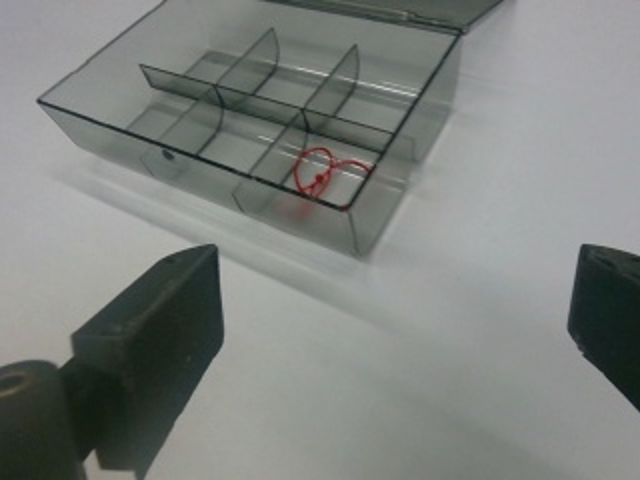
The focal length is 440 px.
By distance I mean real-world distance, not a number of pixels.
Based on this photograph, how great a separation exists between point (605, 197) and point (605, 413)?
100mm

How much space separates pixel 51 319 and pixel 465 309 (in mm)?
186

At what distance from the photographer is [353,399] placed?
0.537 feet

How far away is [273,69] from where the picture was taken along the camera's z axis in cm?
28.1

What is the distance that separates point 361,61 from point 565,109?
119mm

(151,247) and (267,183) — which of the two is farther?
(151,247)

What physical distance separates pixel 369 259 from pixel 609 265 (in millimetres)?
121

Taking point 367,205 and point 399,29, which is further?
point 399,29

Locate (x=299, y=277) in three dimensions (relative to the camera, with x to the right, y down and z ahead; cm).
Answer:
(-0.9, 1.7, 19.8)

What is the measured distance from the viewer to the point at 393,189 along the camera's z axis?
0.195 m

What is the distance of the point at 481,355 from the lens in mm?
164

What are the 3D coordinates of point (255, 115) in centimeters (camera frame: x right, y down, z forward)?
(-3.6, -7.0, 24.8)

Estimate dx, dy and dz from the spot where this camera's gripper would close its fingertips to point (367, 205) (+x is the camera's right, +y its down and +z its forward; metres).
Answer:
(0.001, -0.020, 0.057)

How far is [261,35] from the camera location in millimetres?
283

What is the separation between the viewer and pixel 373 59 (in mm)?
252

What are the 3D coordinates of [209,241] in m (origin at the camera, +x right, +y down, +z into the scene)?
(-0.054, 0.000, 0.218)

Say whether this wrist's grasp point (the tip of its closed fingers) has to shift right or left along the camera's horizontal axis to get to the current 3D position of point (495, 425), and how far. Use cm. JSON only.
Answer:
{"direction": "right", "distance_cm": 4.4}

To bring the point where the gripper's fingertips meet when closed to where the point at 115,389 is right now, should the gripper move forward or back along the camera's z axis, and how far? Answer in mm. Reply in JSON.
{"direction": "back", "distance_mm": 45}

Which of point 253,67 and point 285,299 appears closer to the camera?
point 285,299

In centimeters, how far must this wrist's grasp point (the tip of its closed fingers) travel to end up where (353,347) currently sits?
7.4

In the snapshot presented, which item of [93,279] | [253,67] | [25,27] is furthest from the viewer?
[25,27]

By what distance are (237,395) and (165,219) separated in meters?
0.104

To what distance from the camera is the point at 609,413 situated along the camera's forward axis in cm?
14.4

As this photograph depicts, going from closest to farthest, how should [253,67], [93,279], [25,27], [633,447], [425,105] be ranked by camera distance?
[633,447]
[425,105]
[93,279]
[253,67]
[25,27]

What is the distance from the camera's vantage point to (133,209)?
23.9cm

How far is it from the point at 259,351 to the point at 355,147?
0.113m

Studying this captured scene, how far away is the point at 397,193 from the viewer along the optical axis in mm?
205
